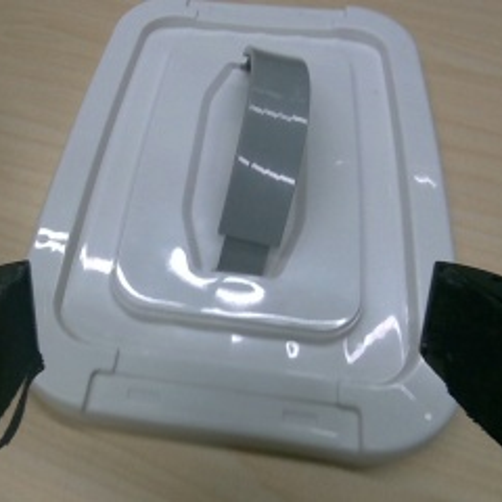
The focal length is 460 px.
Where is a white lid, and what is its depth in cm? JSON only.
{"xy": [268, 360], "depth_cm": 16.8}
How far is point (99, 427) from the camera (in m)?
0.16
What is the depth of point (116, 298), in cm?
17.9
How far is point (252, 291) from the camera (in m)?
0.17
